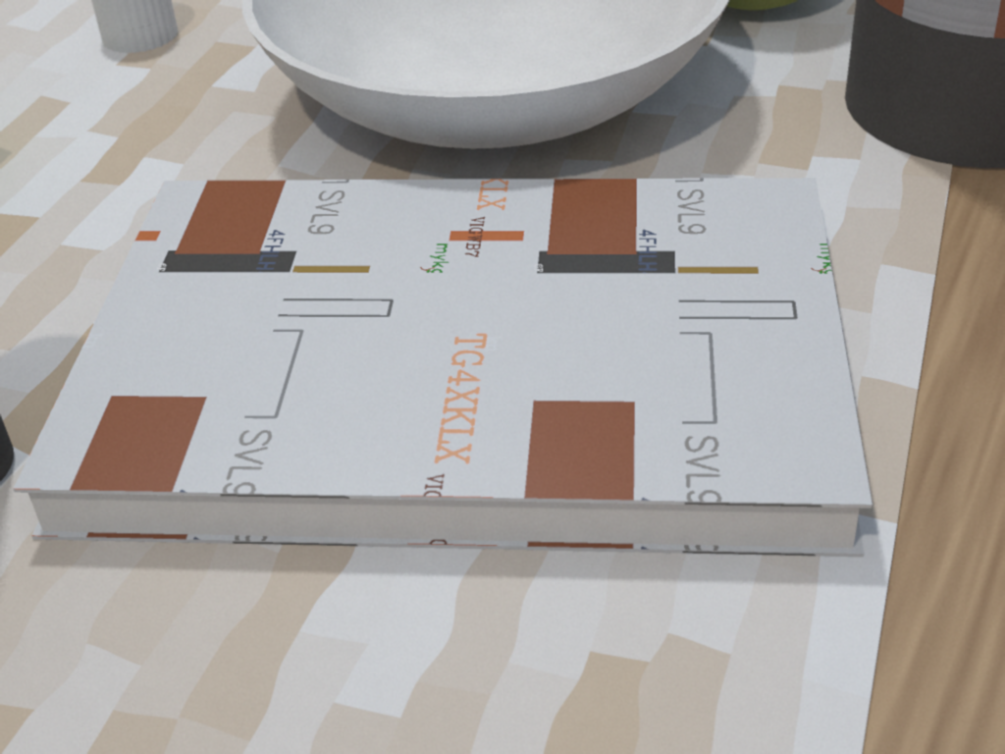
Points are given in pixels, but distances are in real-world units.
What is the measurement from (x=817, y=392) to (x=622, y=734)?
91mm

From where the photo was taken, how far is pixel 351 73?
0.44 meters

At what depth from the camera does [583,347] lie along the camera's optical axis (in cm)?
31.8

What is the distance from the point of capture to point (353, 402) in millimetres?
307

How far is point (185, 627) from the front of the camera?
28.1 centimetres

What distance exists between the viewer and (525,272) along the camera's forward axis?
34.1cm

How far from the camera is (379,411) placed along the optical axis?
304mm

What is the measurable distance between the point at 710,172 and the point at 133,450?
188mm

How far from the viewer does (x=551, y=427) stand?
298 mm

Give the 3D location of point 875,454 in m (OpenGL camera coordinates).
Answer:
(0.083, -0.017, -0.308)

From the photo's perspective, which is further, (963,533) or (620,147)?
(620,147)

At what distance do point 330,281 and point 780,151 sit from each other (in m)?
0.15

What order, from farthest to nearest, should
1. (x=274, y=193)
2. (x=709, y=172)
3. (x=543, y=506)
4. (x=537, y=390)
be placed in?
(x=709, y=172) > (x=274, y=193) > (x=537, y=390) > (x=543, y=506)

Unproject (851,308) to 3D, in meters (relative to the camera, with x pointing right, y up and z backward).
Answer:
(0.088, 0.017, -0.348)

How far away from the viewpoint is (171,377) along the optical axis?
31.8 centimetres

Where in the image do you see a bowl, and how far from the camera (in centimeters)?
(480, 61), 45.1 centimeters

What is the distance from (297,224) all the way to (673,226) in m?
0.10

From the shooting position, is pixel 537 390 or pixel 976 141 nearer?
pixel 537 390
